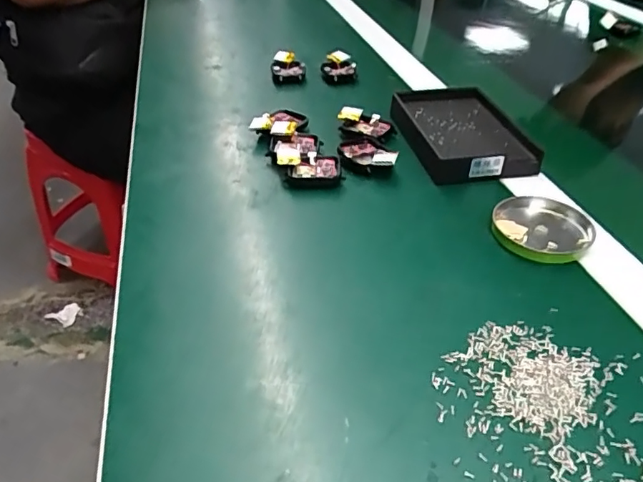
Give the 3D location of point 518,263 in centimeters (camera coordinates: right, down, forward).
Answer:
(13.1, 1.5, 35.0)

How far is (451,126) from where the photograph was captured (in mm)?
473

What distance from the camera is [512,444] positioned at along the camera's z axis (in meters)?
0.244

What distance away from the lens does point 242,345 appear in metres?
0.528

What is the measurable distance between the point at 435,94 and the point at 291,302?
243 mm

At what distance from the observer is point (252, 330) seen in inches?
20.39

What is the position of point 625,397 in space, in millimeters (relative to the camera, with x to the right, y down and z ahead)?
(153, 78, 266)

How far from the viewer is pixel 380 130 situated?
1.562 feet

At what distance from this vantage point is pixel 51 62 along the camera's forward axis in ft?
2.714

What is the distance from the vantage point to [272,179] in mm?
432

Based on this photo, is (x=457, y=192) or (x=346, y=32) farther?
(x=346, y=32)

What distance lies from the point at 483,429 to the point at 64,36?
0.879m

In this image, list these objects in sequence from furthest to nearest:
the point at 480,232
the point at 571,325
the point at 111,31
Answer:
the point at 111,31 → the point at 480,232 → the point at 571,325

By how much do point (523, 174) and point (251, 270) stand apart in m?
0.251

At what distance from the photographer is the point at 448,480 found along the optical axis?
23.2 centimetres

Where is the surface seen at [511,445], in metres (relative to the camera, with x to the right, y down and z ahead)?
(0.088, 0.095, 0.244)

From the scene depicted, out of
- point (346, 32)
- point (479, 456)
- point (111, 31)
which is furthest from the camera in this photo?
point (111, 31)

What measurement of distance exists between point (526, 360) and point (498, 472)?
2.73 inches

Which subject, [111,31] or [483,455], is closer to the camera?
[483,455]

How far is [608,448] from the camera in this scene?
24.4 cm

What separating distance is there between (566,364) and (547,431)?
45 mm

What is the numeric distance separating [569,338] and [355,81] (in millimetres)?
377

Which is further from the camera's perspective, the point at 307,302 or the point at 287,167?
the point at 307,302
